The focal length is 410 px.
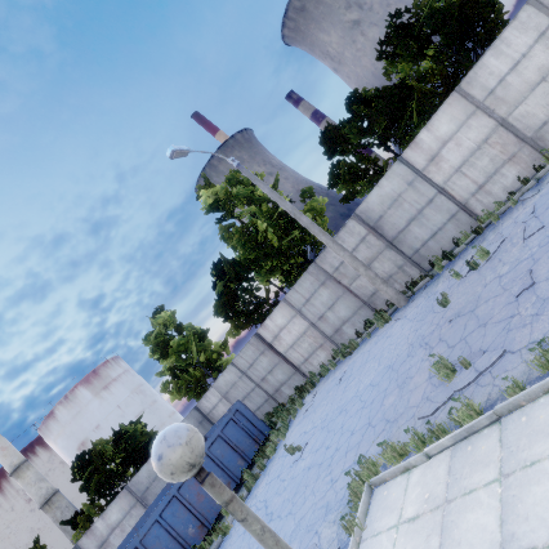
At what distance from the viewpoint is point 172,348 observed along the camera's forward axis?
28566 mm

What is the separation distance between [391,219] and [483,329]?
7855mm

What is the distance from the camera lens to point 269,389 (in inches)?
914

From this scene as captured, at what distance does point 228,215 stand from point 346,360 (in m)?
9.02

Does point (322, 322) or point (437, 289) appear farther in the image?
point (322, 322)

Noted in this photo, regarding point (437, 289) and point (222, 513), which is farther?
point (222, 513)

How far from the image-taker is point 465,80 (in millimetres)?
12444

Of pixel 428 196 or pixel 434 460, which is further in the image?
pixel 428 196

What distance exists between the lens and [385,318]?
52.8 feet

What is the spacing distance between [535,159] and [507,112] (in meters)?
1.74

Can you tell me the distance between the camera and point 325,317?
19.3 meters

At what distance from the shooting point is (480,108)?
12.6 metres

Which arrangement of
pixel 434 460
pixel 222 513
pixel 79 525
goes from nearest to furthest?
pixel 434 460
pixel 222 513
pixel 79 525

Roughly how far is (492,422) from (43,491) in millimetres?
52843

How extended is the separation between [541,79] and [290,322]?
1399cm

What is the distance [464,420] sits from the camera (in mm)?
6711

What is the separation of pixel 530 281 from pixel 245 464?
1467cm

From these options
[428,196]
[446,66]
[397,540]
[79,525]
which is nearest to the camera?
[397,540]

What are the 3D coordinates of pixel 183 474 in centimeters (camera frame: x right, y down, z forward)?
(-52, 113, 253)

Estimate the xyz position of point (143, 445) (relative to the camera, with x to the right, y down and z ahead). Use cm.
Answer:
(-823, 1061, 2773)

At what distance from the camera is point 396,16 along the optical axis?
1617 centimetres

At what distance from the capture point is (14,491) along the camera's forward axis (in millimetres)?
76298

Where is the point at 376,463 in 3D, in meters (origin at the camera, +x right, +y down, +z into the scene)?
(2.02, 3.62, 8.46)
